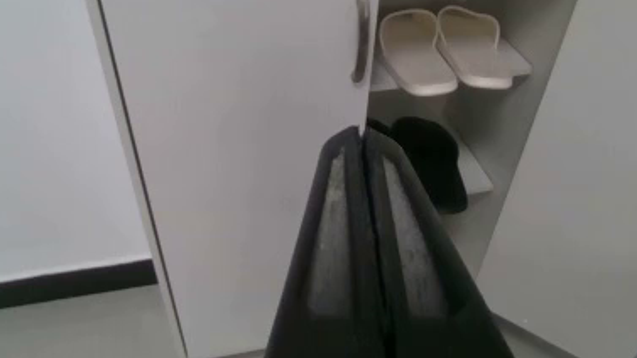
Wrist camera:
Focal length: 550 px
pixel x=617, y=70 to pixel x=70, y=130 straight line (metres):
0.699
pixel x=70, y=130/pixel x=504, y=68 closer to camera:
pixel x=504, y=68
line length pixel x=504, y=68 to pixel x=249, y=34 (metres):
0.315
